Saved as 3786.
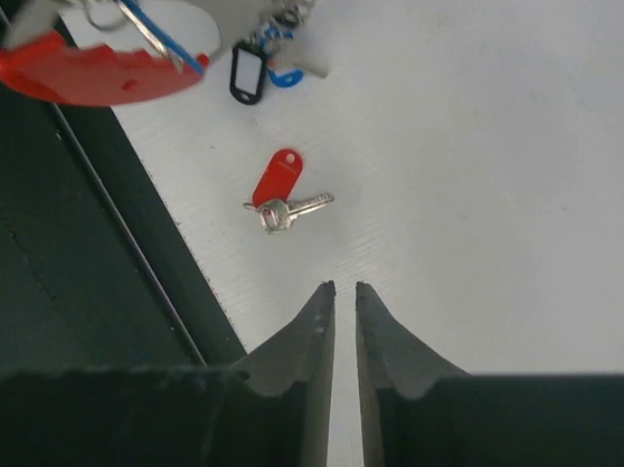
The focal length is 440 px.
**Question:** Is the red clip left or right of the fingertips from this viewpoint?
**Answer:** left

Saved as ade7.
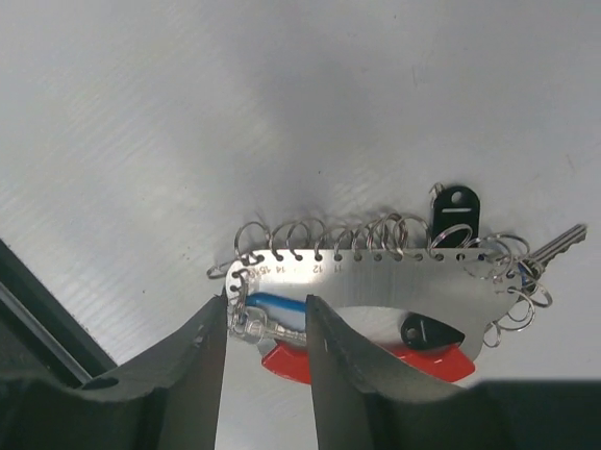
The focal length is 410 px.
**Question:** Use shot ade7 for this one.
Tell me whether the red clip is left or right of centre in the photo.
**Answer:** right

